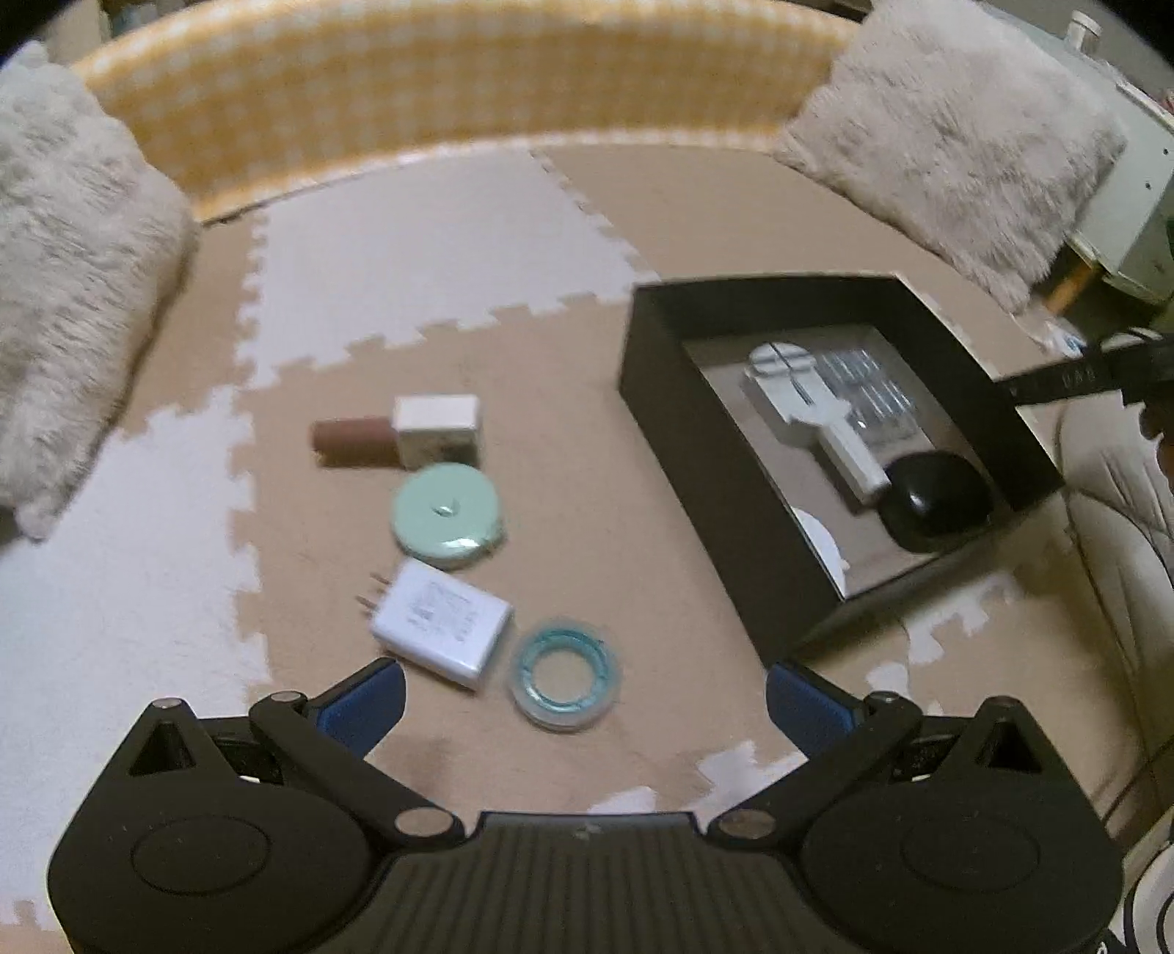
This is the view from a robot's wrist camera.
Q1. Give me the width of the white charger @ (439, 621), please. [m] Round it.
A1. 0.05

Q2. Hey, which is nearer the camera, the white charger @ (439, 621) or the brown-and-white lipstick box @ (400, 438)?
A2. white charger

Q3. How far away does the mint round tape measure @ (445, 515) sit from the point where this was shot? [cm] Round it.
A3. 24

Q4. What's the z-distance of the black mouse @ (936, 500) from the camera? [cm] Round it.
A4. 25

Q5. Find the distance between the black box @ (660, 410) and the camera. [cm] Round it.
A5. 26

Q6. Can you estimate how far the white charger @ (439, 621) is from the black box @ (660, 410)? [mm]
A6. 142

